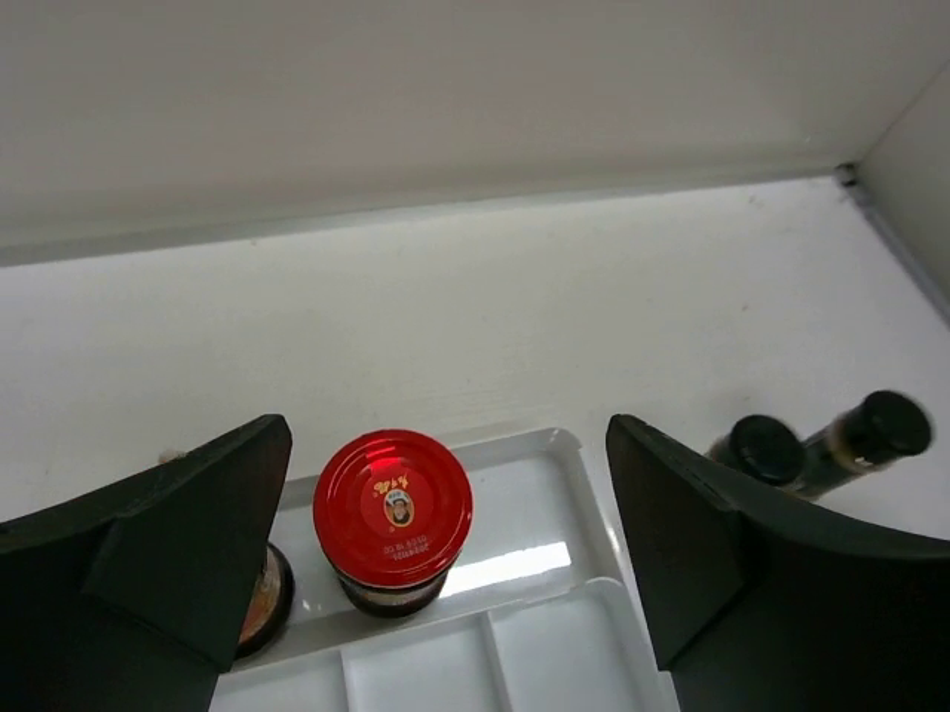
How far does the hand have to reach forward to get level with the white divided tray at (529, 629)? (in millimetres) 14mm
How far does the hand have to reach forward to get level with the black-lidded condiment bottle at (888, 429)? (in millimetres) 95mm
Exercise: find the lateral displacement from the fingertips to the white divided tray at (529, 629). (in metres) 0.043m to the right
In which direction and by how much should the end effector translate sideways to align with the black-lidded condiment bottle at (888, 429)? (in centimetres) 24.4cm to the right
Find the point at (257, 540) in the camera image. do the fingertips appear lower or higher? higher
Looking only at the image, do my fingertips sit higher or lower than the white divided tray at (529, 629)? higher
